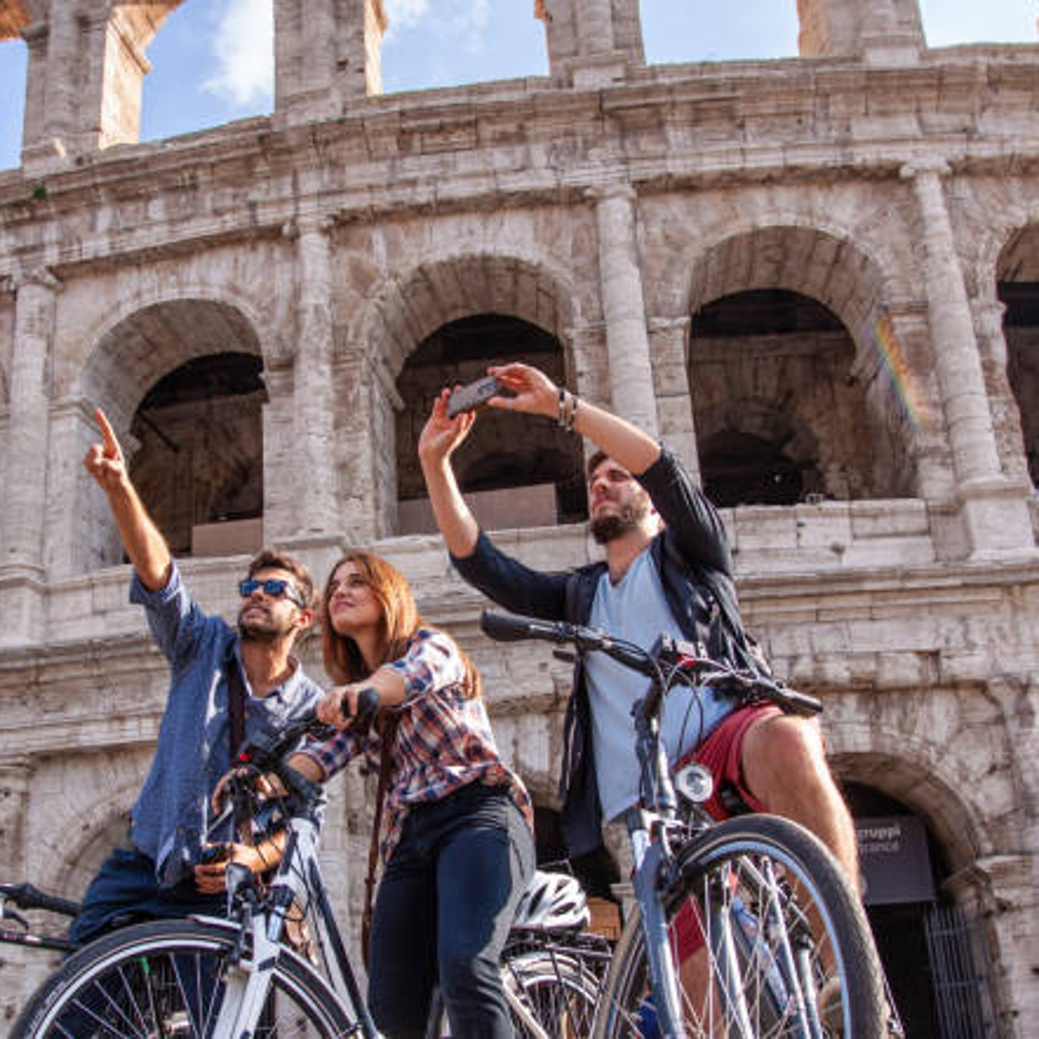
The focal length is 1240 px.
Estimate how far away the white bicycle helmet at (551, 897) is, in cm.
356.4
